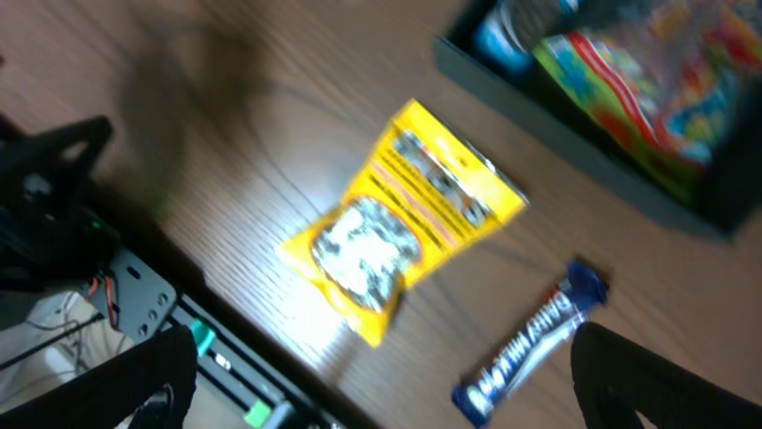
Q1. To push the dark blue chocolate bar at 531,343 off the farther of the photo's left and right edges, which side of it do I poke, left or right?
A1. Right.

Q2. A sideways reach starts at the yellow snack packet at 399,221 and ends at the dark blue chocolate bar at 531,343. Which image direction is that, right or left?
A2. Right.

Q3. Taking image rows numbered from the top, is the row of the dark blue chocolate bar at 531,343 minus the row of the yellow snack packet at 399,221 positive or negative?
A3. Positive.

